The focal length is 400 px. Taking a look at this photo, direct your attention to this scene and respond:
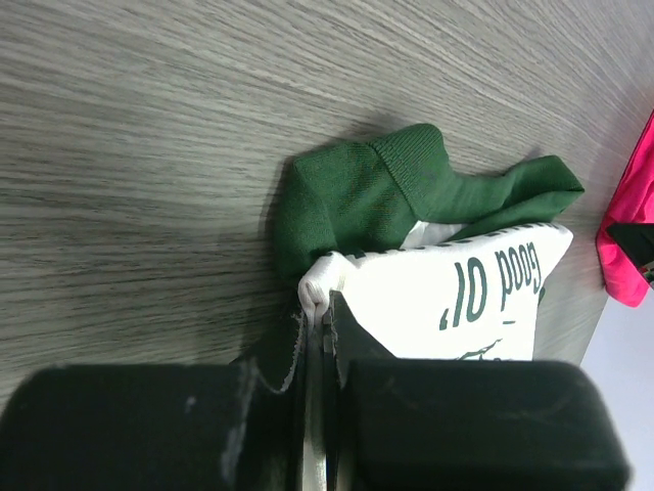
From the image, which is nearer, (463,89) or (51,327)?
(51,327)

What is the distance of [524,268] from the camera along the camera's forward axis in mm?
223

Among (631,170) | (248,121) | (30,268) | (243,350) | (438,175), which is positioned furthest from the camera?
(631,170)

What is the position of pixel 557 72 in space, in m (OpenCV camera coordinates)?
(0.142, -0.109, 0.246)

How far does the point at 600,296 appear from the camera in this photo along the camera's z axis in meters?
0.591

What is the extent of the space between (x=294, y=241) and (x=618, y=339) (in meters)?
0.737

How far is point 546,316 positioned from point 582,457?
44.4cm

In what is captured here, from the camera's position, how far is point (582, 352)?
0.650 meters

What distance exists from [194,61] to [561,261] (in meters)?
0.391

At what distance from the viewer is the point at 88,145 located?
0.093 meters

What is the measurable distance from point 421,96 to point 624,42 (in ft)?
0.839

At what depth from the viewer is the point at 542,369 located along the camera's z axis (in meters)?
0.034

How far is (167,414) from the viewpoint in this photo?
0.031m

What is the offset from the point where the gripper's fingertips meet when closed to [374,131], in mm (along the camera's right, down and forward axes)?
(21, -63, 5)

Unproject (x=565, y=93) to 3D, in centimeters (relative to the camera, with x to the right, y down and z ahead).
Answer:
(15.8, -10.2, 26.4)

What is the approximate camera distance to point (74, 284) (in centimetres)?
10.0

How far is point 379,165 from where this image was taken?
0.150 metres

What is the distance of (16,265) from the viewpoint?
0.091 m

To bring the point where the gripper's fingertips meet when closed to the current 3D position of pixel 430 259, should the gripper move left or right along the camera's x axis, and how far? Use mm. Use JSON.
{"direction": "right", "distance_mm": 47}

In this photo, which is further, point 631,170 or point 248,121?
point 631,170

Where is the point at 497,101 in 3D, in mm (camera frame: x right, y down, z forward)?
(88, -76, 208)

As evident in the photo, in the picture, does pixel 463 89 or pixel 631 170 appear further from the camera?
pixel 631 170

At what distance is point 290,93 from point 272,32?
0.058ft

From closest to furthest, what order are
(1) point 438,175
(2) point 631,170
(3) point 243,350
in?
(3) point 243,350, (1) point 438,175, (2) point 631,170

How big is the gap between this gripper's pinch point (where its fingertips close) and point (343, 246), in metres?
0.022

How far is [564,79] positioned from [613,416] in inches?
26.35

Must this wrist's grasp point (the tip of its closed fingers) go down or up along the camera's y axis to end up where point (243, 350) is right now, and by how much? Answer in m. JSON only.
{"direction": "down", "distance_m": 0.019}
